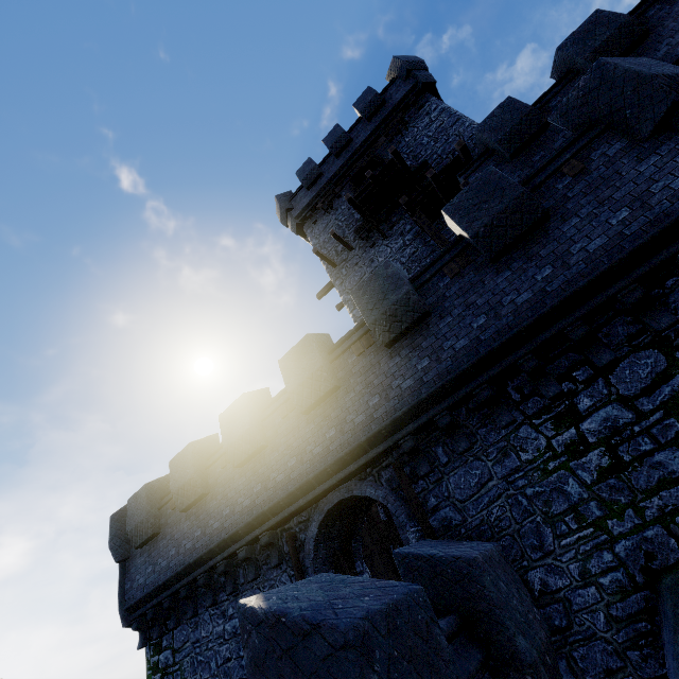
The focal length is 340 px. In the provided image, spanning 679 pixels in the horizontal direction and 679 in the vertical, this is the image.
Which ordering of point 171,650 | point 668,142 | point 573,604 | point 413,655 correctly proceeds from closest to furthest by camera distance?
point 413,655 → point 573,604 → point 668,142 → point 171,650

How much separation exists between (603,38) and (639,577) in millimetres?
13369

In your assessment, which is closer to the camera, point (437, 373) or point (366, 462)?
point (437, 373)

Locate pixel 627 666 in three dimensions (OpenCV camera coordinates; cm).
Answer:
(412, 468, 485)

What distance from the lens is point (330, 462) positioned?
8383 mm

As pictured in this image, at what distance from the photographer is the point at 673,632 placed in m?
4.09

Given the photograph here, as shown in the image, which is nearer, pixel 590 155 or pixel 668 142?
pixel 668 142

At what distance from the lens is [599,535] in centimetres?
543

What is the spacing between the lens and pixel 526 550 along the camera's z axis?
19.5 feet

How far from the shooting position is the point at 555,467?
6.04 meters

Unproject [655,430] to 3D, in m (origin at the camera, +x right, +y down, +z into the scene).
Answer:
(5.02, 1.44, 5.40)

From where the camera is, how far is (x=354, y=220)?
18.2 m

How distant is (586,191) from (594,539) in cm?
626

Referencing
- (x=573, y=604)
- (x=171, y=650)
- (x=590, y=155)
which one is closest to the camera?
(x=573, y=604)

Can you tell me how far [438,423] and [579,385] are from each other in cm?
266

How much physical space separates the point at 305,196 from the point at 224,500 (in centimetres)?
1743

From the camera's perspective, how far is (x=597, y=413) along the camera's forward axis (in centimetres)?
590

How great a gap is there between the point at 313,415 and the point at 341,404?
962 millimetres

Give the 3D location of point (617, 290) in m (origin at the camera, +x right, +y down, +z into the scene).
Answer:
(4.84, -0.86, 5.91)

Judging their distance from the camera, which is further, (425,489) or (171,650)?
(171,650)

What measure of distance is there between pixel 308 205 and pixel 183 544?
58.8ft

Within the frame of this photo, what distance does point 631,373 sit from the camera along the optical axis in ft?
19.0

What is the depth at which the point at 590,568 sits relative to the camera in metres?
5.39
